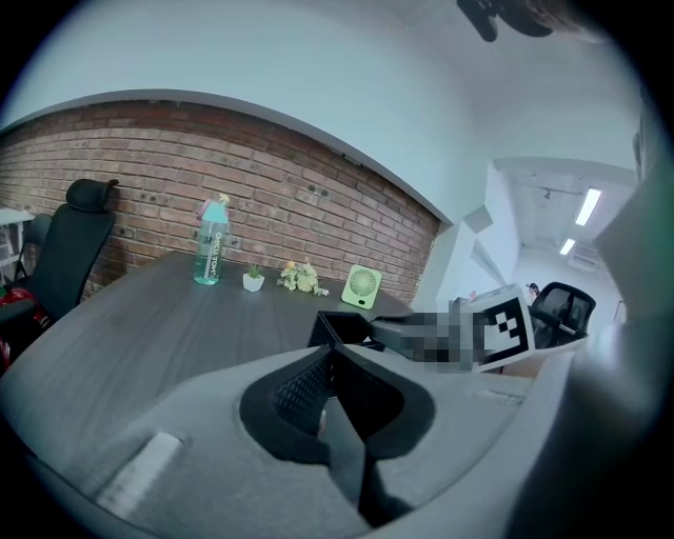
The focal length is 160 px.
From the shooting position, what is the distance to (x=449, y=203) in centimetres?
102.6

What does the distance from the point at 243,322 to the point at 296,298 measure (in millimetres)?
233

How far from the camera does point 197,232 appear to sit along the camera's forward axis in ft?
1.895

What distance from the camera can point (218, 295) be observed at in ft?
1.287

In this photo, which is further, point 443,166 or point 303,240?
point 443,166

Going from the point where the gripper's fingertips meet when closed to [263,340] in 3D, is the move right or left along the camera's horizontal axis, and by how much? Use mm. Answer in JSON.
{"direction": "left", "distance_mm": 164}

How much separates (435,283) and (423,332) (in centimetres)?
128.2

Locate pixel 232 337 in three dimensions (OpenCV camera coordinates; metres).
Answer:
(-0.215, 0.143, 0.277)

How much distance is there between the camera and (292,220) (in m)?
0.754

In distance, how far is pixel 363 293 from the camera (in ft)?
2.174

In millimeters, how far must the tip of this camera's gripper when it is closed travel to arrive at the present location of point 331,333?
112

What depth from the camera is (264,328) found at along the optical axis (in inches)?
13.52

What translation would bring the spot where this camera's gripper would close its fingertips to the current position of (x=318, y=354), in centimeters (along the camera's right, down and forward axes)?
(-2.0, 0.2, -1.5)

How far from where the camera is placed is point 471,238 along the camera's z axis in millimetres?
1216

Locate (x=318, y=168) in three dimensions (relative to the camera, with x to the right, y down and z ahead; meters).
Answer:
(-0.092, -0.505, 0.729)

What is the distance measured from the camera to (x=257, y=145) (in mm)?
578

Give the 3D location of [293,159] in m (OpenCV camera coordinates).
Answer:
(-0.209, -0.525, 0.665)

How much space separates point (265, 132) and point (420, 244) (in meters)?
1.283

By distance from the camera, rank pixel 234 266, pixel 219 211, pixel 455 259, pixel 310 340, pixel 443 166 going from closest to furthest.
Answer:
pixel 310 340 < pixel 219 211 < pixel 234 266 < pixel 443 166 < pixel 455 259

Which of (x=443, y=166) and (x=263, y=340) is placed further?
(x=443, y=166)

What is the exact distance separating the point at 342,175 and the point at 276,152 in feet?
1.179

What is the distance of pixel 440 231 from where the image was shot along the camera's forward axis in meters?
1.237

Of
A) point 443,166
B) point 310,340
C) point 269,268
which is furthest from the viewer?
point 443,166

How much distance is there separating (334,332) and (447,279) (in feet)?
4.443

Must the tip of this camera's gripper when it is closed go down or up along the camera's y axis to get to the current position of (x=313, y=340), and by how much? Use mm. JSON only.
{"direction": "down", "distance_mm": 73}

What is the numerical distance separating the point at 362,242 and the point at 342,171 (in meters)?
0.433

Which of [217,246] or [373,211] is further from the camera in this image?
[373,211]
